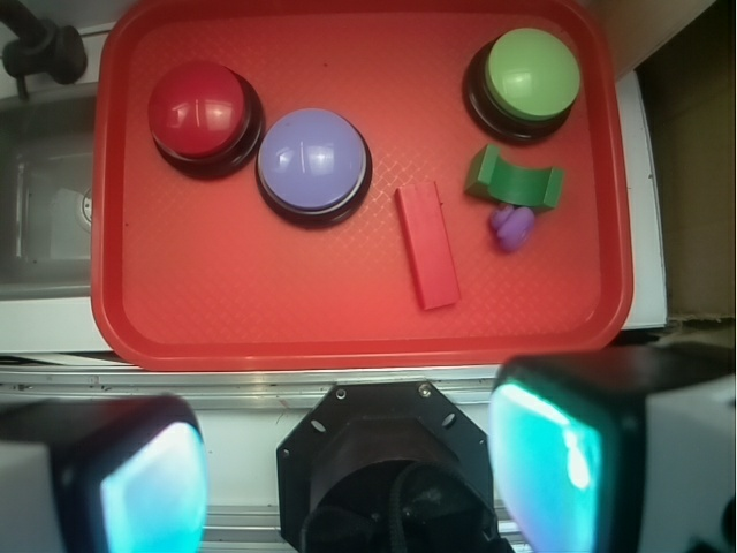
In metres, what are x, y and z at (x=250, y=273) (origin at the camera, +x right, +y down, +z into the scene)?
(-0.077, -0.006, 0.295)

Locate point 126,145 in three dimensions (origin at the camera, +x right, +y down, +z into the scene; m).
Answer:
(-0.180, -0.110, 0.295)

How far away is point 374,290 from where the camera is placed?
29.6cm

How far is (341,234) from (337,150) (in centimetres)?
6.4

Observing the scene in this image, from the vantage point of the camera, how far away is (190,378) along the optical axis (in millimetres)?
290

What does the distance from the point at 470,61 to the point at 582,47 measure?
10.1 centimetres

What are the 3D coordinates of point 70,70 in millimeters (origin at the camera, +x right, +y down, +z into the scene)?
(-237, -179, 296)

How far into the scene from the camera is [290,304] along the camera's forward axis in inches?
11.59

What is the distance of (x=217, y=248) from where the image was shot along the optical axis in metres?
0.295

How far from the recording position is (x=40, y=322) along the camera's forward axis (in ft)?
0.957

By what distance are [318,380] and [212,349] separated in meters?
0.085

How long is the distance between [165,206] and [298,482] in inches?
9.14

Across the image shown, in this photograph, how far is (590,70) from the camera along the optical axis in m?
0.301

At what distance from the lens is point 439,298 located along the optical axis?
11.10 inches

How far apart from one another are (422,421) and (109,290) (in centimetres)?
25.5

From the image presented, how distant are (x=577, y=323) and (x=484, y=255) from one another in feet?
0.311

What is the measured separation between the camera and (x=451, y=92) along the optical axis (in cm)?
30.2

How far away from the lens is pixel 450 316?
0.297 meters
